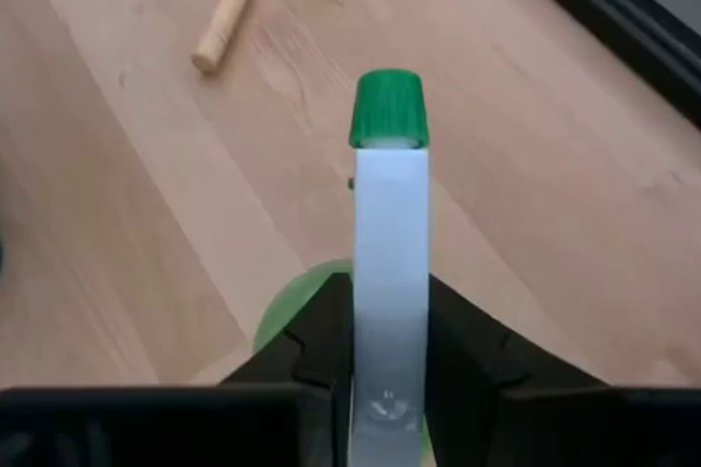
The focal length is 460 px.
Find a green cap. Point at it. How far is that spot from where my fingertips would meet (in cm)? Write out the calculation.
Where the fingertips would meet: pixel (376, 291), depth ≈ 10.9 cm
Green cap: pixel (389, 114), depth ≈ 9.2 cm
Ahead = object depth - fingertip depth = 9.2 - 10.9 = -1.7 cm
Right of the fingertips ≈ 0.1 cm
Down from the fingertips ≈ -3.8 cm
Straight-line distance = √(ahead² + right² + down²) = √((-1.7)² + 0.1² + (-3.8)²) = 4.2 cm
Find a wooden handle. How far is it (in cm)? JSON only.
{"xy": [217, 37], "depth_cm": 29.7}
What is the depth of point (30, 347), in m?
0.24
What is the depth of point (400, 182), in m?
0.09
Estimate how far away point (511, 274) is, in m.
0.25
